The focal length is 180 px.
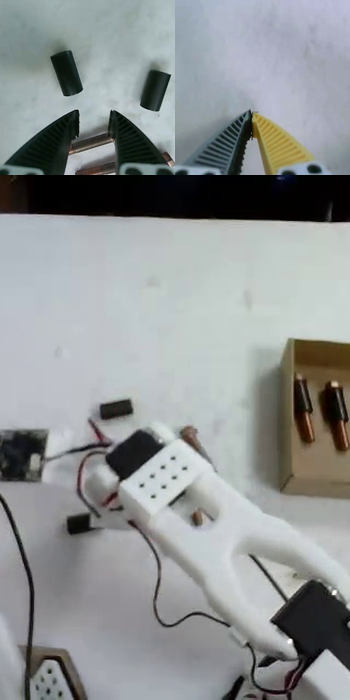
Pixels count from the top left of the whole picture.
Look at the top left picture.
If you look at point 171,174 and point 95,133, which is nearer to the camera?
point 171,174

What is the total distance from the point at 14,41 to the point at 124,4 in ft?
0.311

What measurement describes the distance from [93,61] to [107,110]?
0.049m

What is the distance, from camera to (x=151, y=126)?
186 millimetres

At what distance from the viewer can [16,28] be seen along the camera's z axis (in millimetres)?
145

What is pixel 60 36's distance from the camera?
151mm

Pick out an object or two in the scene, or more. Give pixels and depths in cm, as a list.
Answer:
- copper bolt (91, 143): 17.5 cm
- tabletop (5, 40): 14.7 cm

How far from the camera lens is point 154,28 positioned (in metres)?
0.159

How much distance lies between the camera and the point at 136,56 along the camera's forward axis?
0.164 m

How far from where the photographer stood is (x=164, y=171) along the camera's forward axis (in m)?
0.075

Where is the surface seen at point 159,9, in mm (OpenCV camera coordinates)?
(61, -66, 155)

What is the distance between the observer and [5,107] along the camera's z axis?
16.2 cm

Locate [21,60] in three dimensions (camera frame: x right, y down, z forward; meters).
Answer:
(-0.055, -0.022, 0.153)

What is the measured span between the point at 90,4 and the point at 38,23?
0.147ft

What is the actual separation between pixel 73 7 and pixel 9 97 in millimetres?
93

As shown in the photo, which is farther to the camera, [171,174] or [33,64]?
[33,64]

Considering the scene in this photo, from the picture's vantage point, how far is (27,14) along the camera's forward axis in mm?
143
